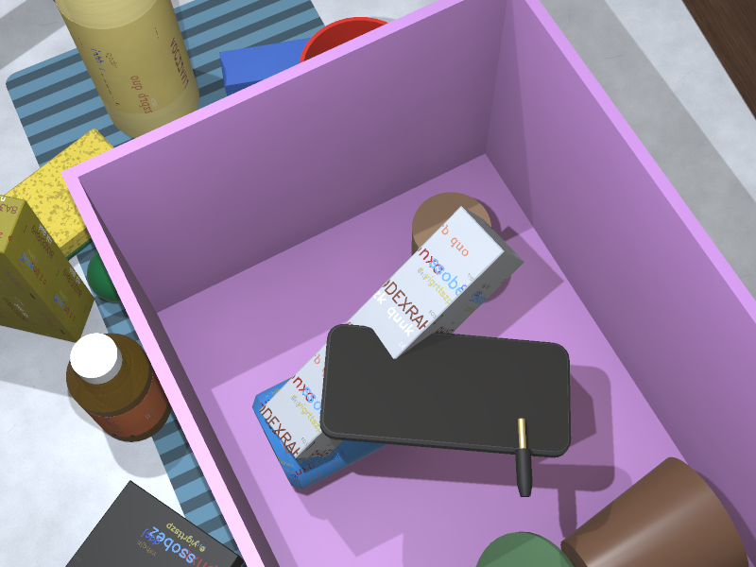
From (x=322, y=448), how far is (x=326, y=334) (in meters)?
0.145

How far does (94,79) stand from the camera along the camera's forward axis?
0.822 m

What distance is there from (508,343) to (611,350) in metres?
0.176

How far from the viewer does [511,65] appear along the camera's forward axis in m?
0.731

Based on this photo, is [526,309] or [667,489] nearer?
[667,489]

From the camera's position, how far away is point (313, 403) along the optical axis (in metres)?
0.661

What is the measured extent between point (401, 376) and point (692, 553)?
211 mm

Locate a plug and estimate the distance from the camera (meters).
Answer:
(524, 463), 0.617 meters

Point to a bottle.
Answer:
(117, 386)

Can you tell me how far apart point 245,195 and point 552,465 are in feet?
0.939

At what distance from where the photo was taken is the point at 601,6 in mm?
925

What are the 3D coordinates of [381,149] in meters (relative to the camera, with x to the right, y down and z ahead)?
(0.002, -0.095, 0.776)

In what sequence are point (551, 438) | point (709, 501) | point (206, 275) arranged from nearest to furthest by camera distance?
point (551, 438) < point (709, 501) < point (206, 275)

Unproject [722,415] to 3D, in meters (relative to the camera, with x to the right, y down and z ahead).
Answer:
(0.213, 0.081, 0.676)

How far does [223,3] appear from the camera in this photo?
0.933 metres

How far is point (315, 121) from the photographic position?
0.698m

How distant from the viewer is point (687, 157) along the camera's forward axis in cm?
86.9

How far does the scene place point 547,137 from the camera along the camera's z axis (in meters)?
0.731

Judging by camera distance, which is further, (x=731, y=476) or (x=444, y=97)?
(x=444, y=97)
